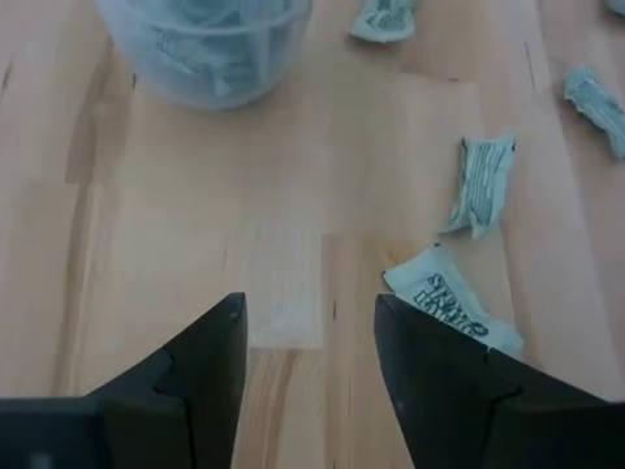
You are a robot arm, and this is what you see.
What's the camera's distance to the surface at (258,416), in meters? 0.155m
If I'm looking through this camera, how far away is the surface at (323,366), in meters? 0.167m
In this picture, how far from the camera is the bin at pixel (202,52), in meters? 0.147m
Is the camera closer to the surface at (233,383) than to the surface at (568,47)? yes
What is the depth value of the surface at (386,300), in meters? 0.103m
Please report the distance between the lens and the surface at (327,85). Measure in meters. 0.213m
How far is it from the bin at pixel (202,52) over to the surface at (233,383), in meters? 0.116m
